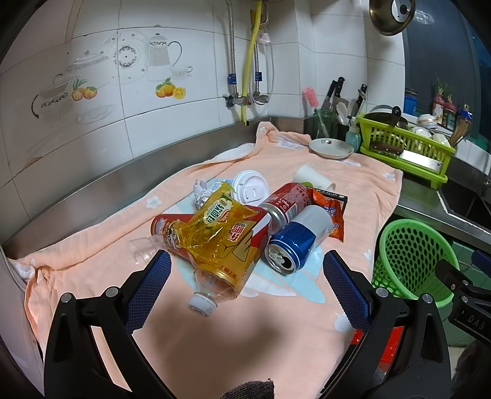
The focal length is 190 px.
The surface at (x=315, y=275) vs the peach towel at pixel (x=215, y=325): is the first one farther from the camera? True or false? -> true
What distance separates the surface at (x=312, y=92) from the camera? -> Looks like 68.2 centimeters.
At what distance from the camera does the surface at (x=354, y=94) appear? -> I'd estimate 72.3 centimeters.
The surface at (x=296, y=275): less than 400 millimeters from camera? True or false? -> true
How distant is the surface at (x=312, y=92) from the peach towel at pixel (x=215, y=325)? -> I get 84.1 centimeters.
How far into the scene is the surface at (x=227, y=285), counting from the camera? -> About 21.9 centimeters.
